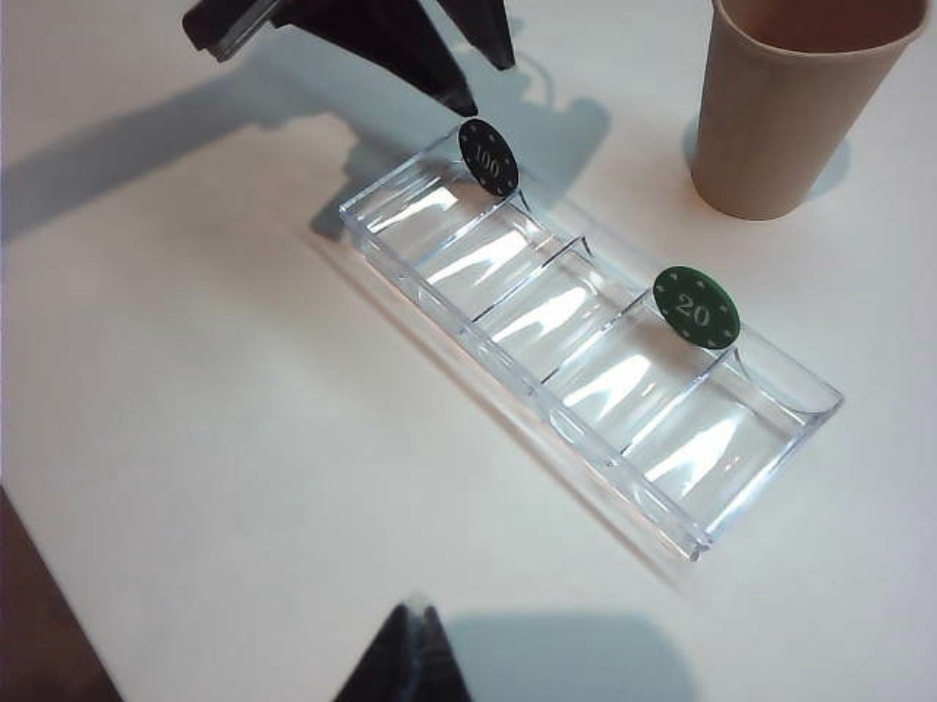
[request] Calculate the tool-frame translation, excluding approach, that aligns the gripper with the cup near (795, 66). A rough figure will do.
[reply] Right 0.11m, then up 0.04m.
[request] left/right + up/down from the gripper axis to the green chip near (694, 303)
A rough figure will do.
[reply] Right 0.09m, then down 0.04m.
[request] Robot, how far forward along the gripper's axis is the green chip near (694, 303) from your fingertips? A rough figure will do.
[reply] 0.17m.
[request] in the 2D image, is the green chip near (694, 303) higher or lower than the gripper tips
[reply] Higher.
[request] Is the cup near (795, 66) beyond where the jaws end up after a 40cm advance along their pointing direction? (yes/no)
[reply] No.
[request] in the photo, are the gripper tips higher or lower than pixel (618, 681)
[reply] Higher.
